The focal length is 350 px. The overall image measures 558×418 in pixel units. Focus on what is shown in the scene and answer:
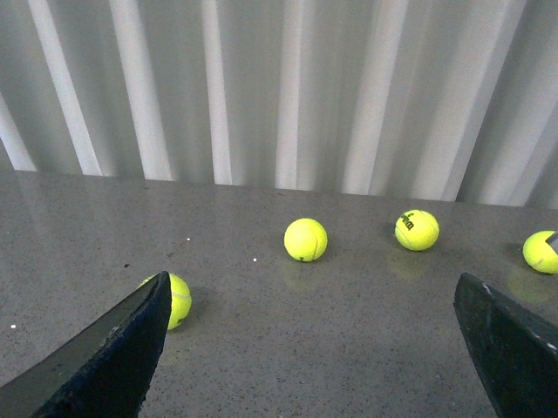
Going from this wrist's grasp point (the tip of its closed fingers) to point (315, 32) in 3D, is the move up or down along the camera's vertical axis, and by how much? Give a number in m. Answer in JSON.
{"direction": "up", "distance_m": 0.334}

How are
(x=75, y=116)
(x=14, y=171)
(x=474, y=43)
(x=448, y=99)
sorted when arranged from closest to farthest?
(x=474, y=43)
(x=448, y=99)
(x=75, y=116)
(x=14, y=171)

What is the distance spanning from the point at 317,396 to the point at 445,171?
0.534 meters

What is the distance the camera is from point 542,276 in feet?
1.819

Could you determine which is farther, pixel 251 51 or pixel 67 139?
pixel 67 139

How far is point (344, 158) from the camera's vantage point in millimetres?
723

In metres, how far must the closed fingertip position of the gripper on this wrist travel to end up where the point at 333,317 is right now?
0.378

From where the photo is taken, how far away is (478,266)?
56.6 cm

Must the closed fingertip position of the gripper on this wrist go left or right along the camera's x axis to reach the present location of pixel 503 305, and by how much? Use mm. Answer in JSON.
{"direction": "right", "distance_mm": 45}

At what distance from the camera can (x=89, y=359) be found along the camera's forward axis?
0.066 meters

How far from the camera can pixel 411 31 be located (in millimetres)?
590

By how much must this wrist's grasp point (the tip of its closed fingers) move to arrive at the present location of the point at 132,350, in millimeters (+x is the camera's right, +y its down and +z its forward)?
(-42, 10, -23)

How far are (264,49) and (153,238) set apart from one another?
0.386 meters

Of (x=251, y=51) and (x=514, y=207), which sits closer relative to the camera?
(x=251, y=51)

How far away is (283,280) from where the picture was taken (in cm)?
51.0

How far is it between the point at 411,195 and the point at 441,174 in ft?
0.247

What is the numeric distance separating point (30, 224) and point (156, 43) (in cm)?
39.0

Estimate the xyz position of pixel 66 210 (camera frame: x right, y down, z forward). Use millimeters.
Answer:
(-395, -7, 644)

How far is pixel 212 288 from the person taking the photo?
1.599 ft

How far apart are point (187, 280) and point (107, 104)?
0.452 metres

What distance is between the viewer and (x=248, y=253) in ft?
1.838

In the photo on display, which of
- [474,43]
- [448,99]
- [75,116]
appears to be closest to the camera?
[474,43]

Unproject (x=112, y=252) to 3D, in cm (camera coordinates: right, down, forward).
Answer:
(-26.0, 6.1, 54.4)

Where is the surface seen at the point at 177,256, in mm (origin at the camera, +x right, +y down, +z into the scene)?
(-158, 66, 543)

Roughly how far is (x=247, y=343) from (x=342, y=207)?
1.249ft

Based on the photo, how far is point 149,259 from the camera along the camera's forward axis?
534mm
